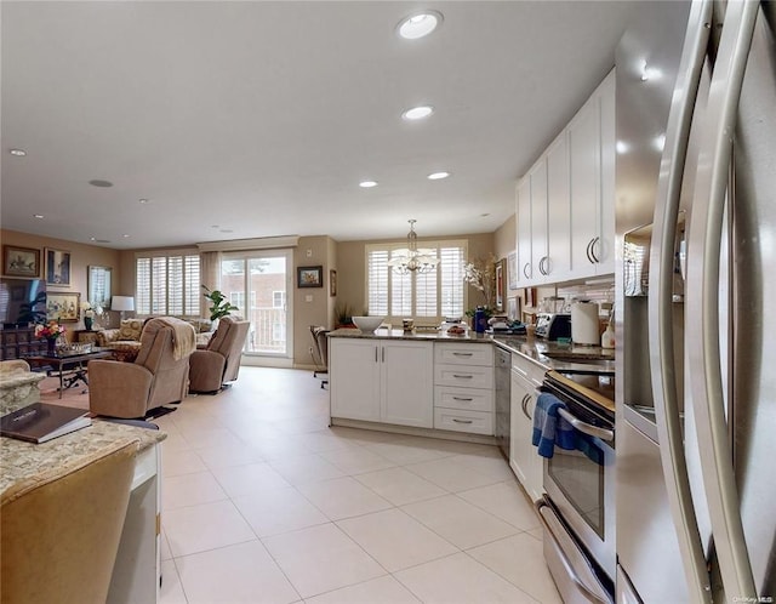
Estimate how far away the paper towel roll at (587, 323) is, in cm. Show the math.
Edge pixels: (585, 300), (586, 346)
True span ≈ 30.1 cm
Span in the image = √((586 − 585)² + (346 − 300)²) = 46 px
Focal length ≈ 360 px
Distance from the camera = focal length × true span ÷ span in the image = 360 × 30.1 ÷ 46 = 235.6 cm
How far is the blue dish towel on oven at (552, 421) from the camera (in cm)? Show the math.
Edge pixels: (551, 394), (546, 458)
True span ≈ 25.3 cm
Span in the image = √((551 − 546)² + (458 − 394)²) = 64 px
Distance from the camera = focal length × true span ÷ span in the image = 360 × 25.3 ÷ 64 = 142.3 cm
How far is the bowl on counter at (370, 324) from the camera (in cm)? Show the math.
Edge pixels: (352, 319), (384, 319)
True span ≈ 32.2 cm
Span in the image = 384 − 352 = 32 px
Distance from the camera = focal length × true span ÷ span in the image = 360 × 32.2 ÷ 32 = 362.3 cm
